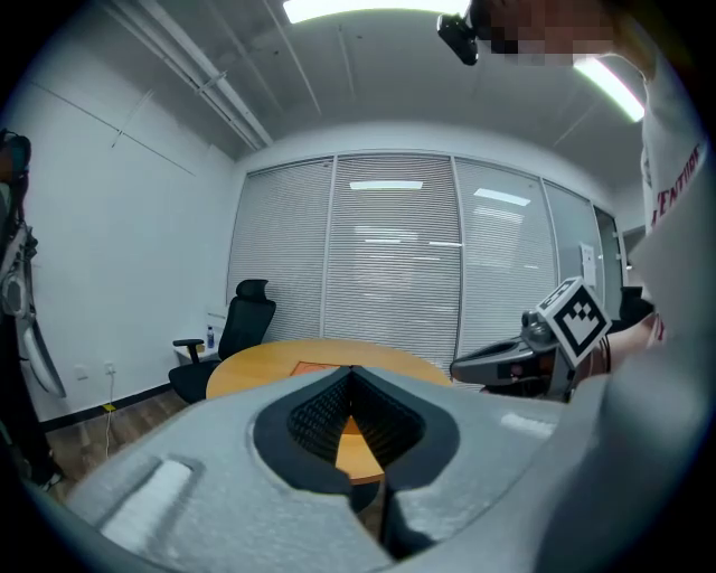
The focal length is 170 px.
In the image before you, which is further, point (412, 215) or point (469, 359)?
point (412, 215)

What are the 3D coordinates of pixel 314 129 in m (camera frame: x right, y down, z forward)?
(-0.465, -1.749, 1.481)

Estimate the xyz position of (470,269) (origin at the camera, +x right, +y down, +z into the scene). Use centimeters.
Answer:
(91.6, -12.1, 120.6)

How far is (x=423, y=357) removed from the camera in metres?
1.230

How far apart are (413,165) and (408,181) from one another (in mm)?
202

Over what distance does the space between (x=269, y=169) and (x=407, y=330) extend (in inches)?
85.10

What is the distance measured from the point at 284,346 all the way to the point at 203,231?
62.39 inches

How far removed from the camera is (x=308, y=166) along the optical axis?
4.865 ft

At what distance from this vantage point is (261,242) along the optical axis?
1.509 m

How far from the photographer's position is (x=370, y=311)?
4.304ft

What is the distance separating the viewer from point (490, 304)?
116.4 centimetres

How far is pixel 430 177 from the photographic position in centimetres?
129.1

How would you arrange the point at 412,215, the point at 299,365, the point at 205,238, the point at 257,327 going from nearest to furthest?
the point at 299,365 → the point at 257,327 → the point at 412,215 → the point at 205,238

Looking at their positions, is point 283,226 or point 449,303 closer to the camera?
point 449,303

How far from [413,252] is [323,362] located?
3.334 feet

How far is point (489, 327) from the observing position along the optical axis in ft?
3.788

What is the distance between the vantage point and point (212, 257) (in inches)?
60.00

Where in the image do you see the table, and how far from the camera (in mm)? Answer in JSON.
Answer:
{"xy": [269, 364], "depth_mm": 675}
